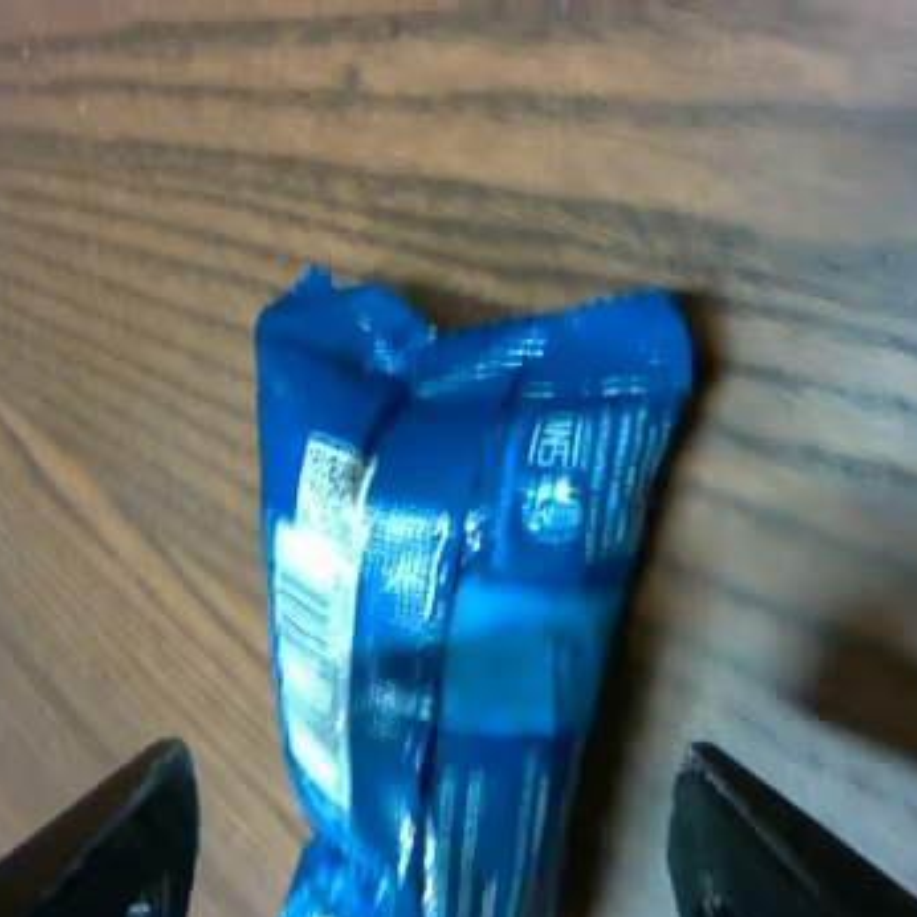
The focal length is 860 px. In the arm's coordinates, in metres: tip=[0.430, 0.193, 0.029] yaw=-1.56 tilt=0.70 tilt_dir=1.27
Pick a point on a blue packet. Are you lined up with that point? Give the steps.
Blue packet: pixel (465, 446)
Where the gripper would land if lowered straight down: (475, 754)
Offset right in the image: about -0.005 m
Offset up in the image: about 0.036 m
Image right, in the arm's axes = (cos(yaw), sin(yaw)) = (cos(-1.56), sin(-1.56)) = (0.011, -1.000)
Image up, in the arm's axes = (-sin(yaw), cos(yaw)) = (1.000, 0.011)
Move = offset right * image right + offset up * image up = -0.005 * (0.011, -1.000) + 0.036 * (1.000, 0.011) = (0.036, 0.005) m
Goal = tip + move = (0.430, 0.193) + (0.036, 0.005) = (0.466, 0.198) m
Length of the move = sqrt(0.036^2 + 0.005^2) = 0.036 m
Lined up (within 0.02 m)? 0.036 >= 0.02, so no
